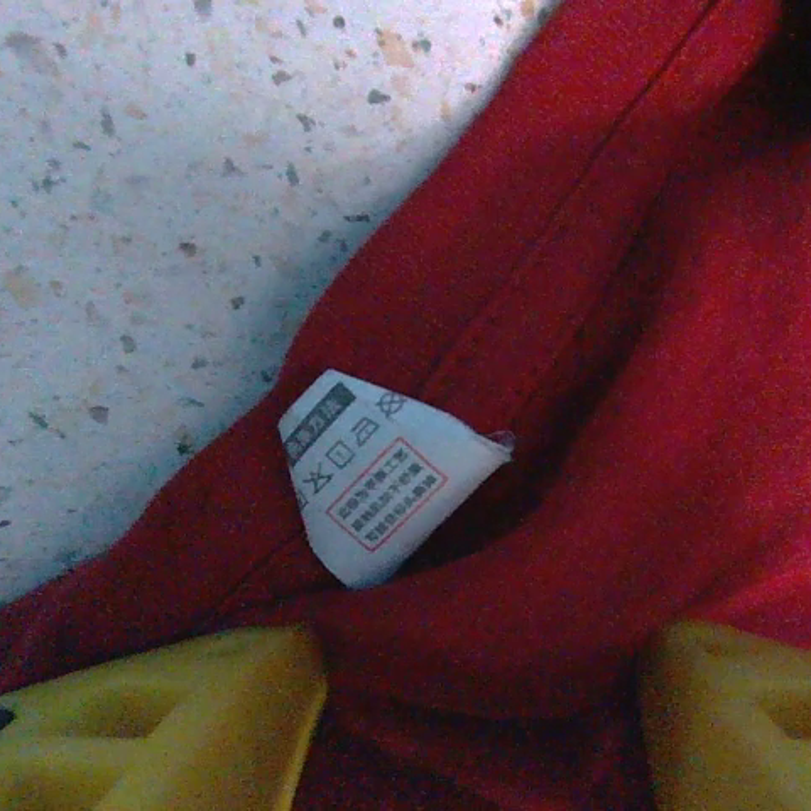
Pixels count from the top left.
Vertical gripper aim correction toward the t-shirt @ column 729, row 421 (wrist cam): up
the t-shirt @ column 729, row 421 axial distance ahead of gripper: 0.010 m
side offset from the jaws to the t-shirt @ column 729, row 421: 0.035 m to the right
